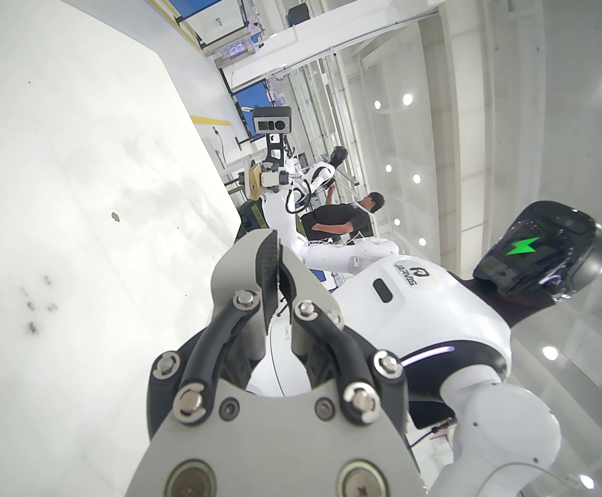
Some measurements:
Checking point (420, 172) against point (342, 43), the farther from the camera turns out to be point (420, 172).
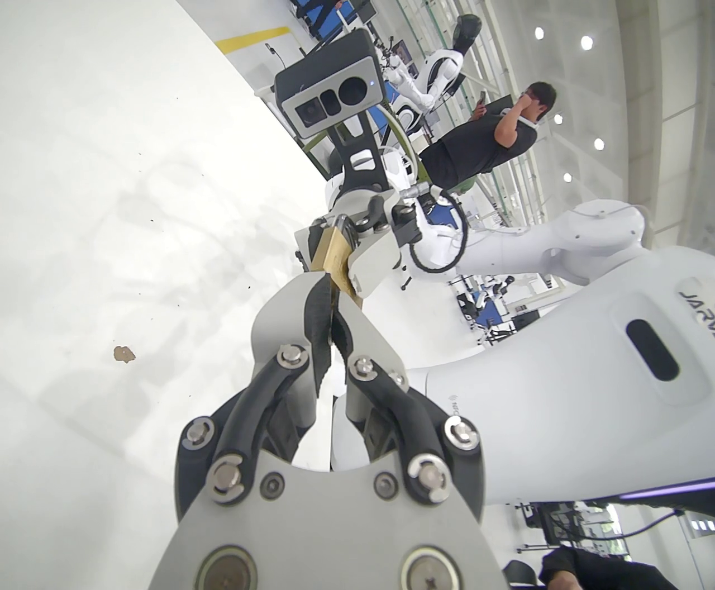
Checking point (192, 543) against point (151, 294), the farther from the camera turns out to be point (151, 294).
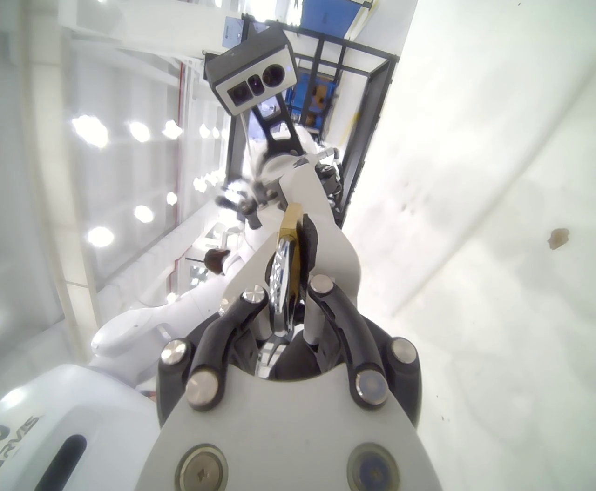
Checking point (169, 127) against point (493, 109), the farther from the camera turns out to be point (169, 127).
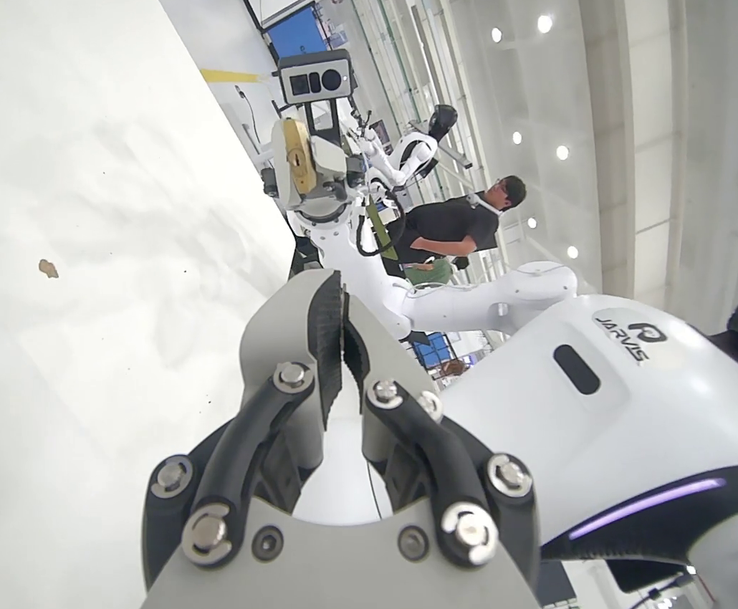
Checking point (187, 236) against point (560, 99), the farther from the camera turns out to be point (560, 99).
